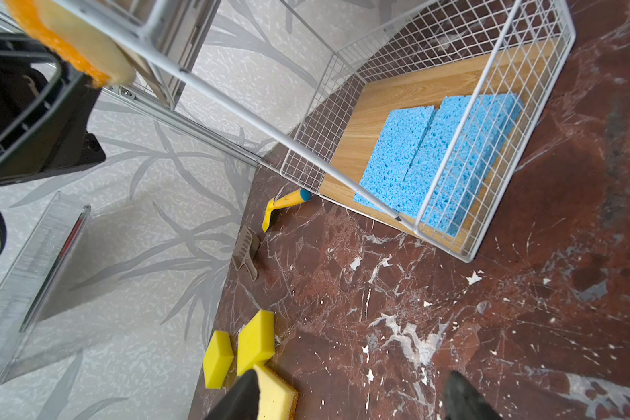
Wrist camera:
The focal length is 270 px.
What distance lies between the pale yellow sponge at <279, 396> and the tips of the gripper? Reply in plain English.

The fingertips are 32.3 cm from the pale yellow sponge at <279, 396>.

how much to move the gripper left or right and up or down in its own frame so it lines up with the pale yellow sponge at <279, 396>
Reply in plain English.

To center the pale yellow sponge at <279, 396> on the tool axis, the gripper moves 8.8 cm left and 26.2 cm down.

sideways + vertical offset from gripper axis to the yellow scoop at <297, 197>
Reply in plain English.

To line the gripper up with the yellow scoop at <297, 197> in its own frame, it should move 8.7 cm left and 9.5 cm down.

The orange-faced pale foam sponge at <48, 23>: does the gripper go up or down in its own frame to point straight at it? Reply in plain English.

To aim directly at the orange-faced pale foam sponge at <48, 23>, the end effector must shift, in its own frame, up.

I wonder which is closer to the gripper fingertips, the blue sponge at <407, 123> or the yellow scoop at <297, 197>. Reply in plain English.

The blue sponge — that one's closer.

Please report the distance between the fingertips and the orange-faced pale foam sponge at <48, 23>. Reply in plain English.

Approximately 15.8 cm.

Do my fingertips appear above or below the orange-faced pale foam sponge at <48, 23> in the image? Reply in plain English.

The fingertips appear below the orange-faced pale foam sponge at <48, 23> in the image.

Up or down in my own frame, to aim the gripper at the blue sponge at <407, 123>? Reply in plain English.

For pointing at the blue sponge at <407, 123>, the required vertical shift in the tool frame is up.

